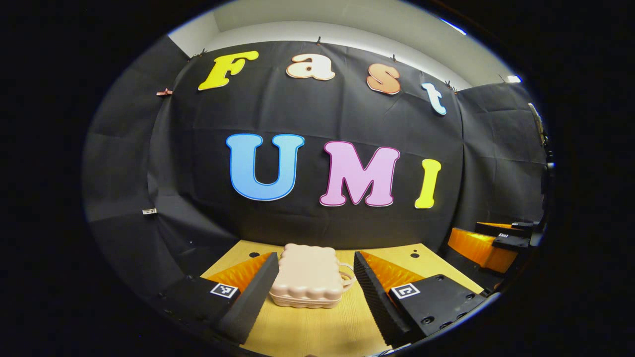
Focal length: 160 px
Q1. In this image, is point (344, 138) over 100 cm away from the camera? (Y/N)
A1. N.

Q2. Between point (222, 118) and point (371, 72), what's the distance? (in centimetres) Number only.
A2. 78.7

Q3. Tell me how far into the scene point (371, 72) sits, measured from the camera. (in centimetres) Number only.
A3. 62.5

